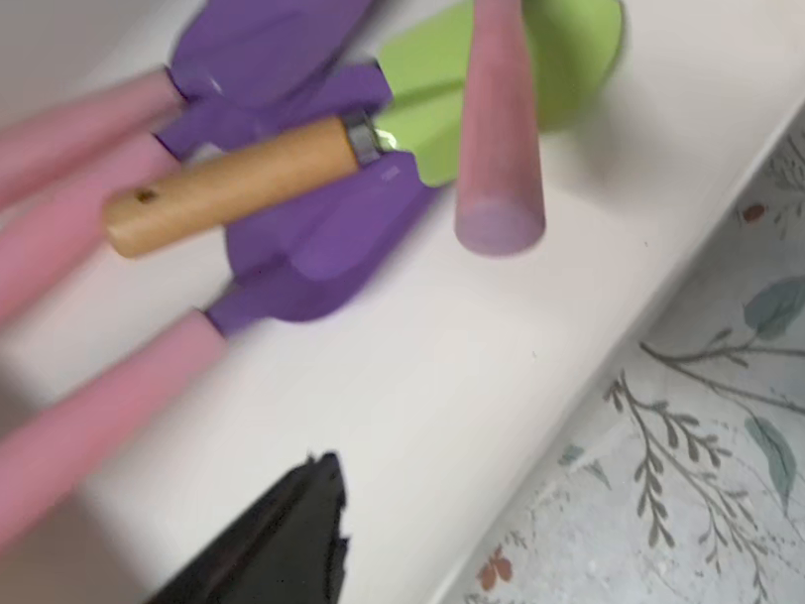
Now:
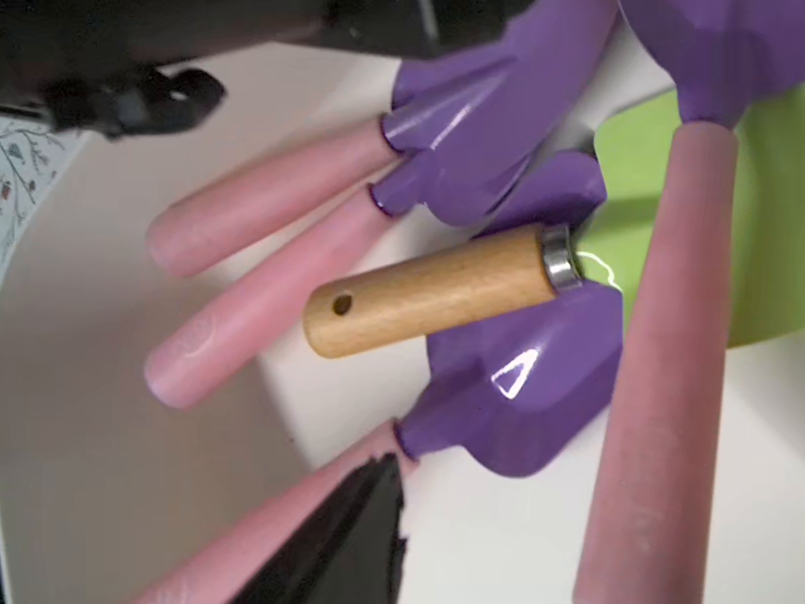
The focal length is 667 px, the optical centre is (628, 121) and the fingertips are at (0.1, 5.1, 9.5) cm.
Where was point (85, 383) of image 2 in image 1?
out of view
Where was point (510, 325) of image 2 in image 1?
[307, 217]
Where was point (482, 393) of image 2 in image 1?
[285, 274]
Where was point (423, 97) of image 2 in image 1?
[206, 53]
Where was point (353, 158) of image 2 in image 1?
[135, 103]
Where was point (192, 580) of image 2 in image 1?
out of view
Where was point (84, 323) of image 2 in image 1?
out of view
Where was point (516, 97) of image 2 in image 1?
[307, 29]
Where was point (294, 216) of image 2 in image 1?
[60, 170]
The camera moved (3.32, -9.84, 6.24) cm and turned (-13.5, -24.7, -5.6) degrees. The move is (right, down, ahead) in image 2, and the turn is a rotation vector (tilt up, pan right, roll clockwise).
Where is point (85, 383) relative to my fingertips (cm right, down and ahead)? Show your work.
Same point in image 1: out of view, so can't triangulate
Depth ≈ 22.5 cm
Right of the camera ≈ -18.3 cm
Down from the camera ≈ 8.3 cm
Offset = (right, down, depth) - fingertips = (-18.3, 8.3, 22.5) - (0.1, 5.1, 9.5) = (-18.4, 3.2, 13.0) cm
Between the fingers? no
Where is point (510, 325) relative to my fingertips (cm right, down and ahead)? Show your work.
Same point in image 1: (307, 217)
Lens distortion: small
Corrected for the turn = (307, 217) rotated by (13.5, 24.7, 5.6) degrees = (618, 40)
Shift in y = 40 - 325 = -285 px
Pixels from centre = 40 - 121 = -81 px
Depth = (focal length * move down - pixels from centre * move ahead) / shift = (667 * (-9.84) - (-81) * 6.24) / (-285) = (-6563.28 - (-505.44)) / (-285) = -6057.84 / (-285) = 21.3 cm
Right of the camera ≈ -3.8 cm
Down from the camera ≈ 6.1 cm
Offset = (right, down, depth) - fingertips = (-3.8, 6.1, 21.3) - (0.1, 5.1, 9.5) = (-3.9, 1.0, 11.8) cm
Between the fingers? no
